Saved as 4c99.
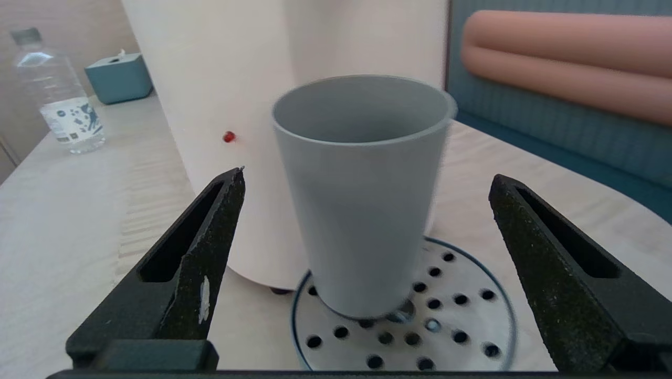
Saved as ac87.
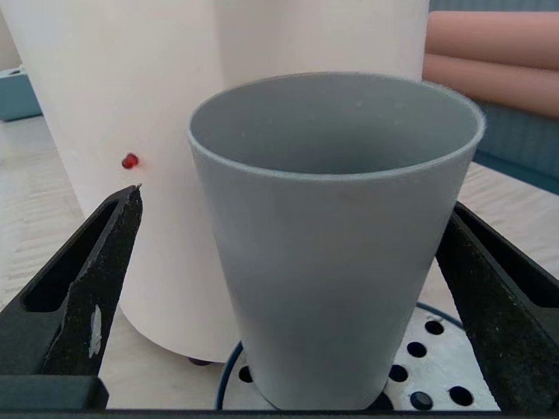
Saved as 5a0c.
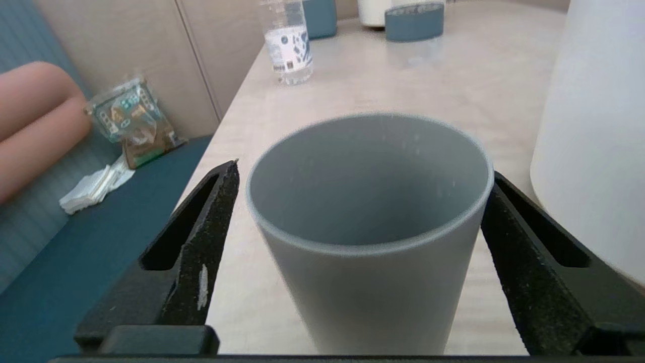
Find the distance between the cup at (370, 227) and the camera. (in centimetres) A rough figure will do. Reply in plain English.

About 15cm.

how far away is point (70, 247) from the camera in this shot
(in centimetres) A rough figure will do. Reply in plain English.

I'd estimate 75cm.

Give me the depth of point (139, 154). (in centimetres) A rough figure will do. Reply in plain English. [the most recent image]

Roughly 104cm from the viewpoint.

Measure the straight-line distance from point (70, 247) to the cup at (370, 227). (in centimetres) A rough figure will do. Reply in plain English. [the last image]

Roughly 84cm.

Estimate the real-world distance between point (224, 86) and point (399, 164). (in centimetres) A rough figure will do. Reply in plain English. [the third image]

Estimated: 108cm.

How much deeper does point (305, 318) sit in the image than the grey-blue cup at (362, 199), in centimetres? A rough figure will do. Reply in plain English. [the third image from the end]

6cm, approximately.

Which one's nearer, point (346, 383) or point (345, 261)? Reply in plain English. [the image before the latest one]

That's point (345, 261).

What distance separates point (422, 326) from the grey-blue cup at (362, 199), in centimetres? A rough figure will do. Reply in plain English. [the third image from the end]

That's roughly 9cm.

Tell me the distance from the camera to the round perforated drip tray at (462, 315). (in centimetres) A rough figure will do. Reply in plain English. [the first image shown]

The camera is 18cm from the round perforated drip tray at (462, 315).

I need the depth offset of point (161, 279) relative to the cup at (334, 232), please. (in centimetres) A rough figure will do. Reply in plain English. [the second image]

Roughly 11cm farther from the camera.

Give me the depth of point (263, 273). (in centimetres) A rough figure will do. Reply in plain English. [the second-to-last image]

Somewhere near 9cm.

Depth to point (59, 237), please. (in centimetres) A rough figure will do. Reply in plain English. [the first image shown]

Around 37cm.

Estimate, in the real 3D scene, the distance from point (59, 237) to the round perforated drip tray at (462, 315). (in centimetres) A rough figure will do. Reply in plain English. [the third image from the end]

Straight line: 41cm.

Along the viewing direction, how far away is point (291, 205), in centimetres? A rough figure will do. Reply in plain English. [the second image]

About 7cm.

